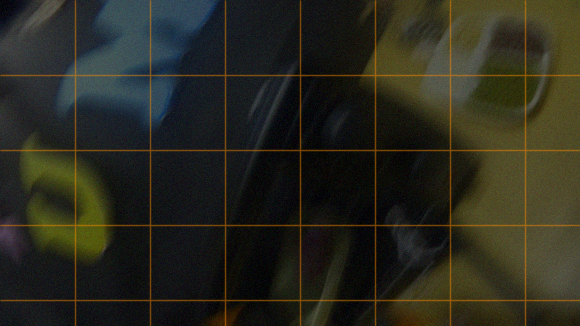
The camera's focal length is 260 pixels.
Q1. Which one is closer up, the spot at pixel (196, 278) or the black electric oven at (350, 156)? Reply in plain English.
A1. The black electric oven at (350, 156) is closer to the camera.

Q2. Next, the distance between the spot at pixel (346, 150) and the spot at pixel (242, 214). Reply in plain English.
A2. Close to 7.4 centimetres.

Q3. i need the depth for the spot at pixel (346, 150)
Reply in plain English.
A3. Depth: 12.8 centimetres.

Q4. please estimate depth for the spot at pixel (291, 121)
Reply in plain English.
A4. Depth: 13.0 centimetres.

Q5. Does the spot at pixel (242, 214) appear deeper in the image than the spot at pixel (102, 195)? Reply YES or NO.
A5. NO

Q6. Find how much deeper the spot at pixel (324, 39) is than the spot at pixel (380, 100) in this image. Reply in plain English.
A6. The spot at pixel (324, 39) is farther by 27.8 centimetres.

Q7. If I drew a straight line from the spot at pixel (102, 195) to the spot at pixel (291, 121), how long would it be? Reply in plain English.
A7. About 52.3 centimetres.

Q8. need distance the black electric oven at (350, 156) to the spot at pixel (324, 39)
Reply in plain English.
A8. Roughly 38.6 centimetres in a straight line.

